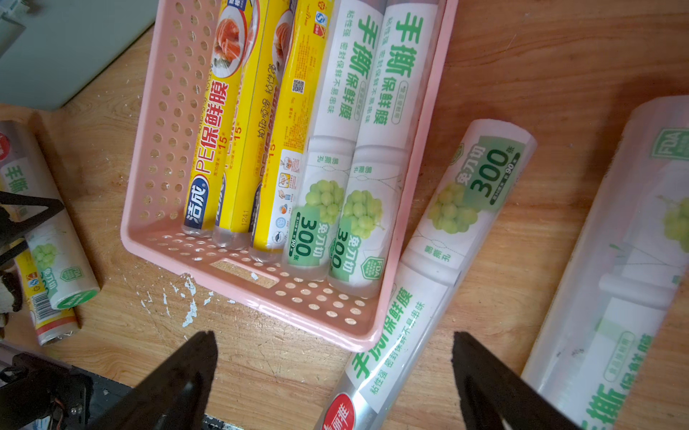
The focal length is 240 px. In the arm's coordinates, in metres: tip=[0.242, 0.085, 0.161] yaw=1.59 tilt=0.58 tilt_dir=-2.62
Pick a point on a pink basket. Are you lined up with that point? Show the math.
Pink basket: pixel (239, 275)
Going straight down, the gripper lands at: (378, 282)
Offset right in the image ≈ -0.119 m
Offset up in the image ≈ 0.001 m
Image right, in the arm's axes = (cos(yaw), sin(yaw)) = (cos(1.59), sin(1.59)) = (-0.019, 1.000)
Image up, in the arm's axes = (-sin(yaw), cos(yaw)) = (-1.000, -0.019)
Move = offset right × image right + offset up × image up = -0.119 × (-0.019, 1.000) + 0.001 × (-1.000, -0.019) = (0.001, -0.119) m
New position = tip + move = (0.242, 0.085) + (0.001, -0.119) = (0.243, -0.034) m
Length of the move = √(0.001² + (-0.119)²) = 0.119 m
Lined up (within 0.02 m)? 0.119 ≥ 0.02, so no
